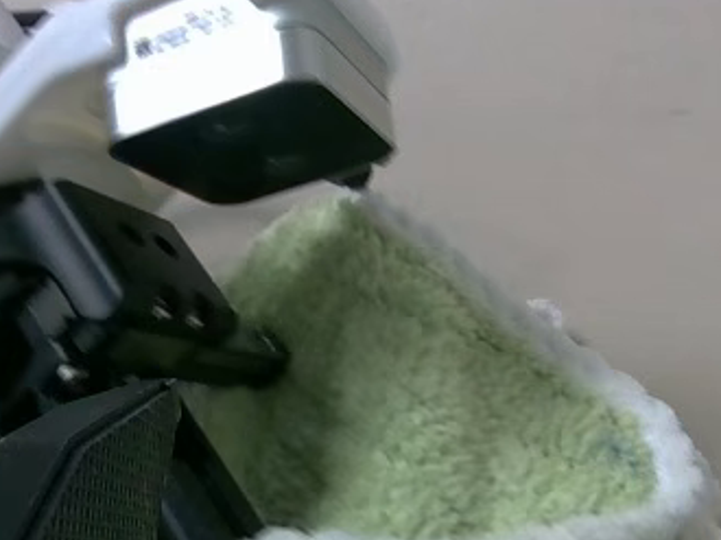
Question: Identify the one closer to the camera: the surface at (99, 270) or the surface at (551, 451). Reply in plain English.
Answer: The closer one is the surface at (99, 270).

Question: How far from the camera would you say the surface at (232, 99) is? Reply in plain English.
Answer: Somewhere near 13.3 cm.

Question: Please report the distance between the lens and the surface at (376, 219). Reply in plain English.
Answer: About 18.6 cm.

